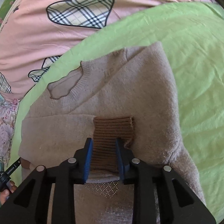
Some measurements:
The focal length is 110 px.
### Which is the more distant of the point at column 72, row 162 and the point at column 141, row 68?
the point at column 141, row 68

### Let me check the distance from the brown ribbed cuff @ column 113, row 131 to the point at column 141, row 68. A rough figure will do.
0.09 meters

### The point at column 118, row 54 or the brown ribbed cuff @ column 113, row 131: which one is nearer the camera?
the brown ribbed cuff @ column 113, row 131

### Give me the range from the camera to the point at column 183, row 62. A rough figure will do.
0.12 meters

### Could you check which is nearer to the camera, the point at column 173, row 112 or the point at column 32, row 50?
the point at column 173, row 112

